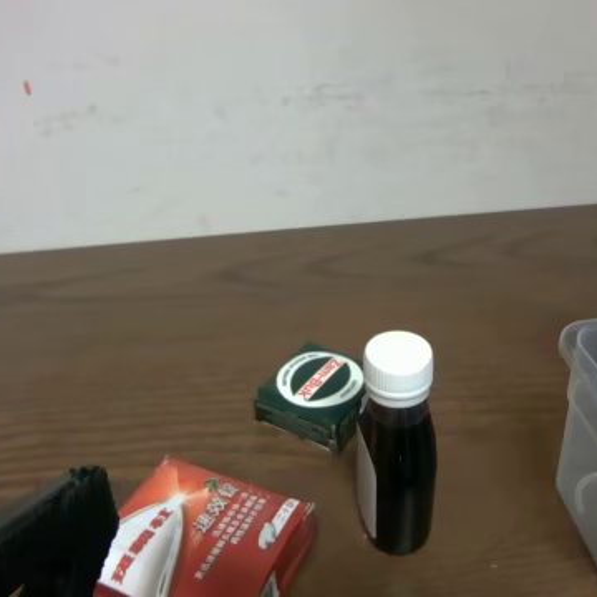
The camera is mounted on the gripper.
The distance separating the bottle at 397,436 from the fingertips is 143 millimetres.
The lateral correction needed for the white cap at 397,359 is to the right.
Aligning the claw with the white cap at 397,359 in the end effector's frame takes 18 millimetres to the right and 49 millimetres down.
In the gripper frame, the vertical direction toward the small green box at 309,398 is down.
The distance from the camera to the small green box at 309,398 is 335 millimetres.
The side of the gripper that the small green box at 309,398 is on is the left.
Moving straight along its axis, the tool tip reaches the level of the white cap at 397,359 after 121 millimetres.
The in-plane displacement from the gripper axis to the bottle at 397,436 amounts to 19 millimetres to the right and 85 millimetres down.
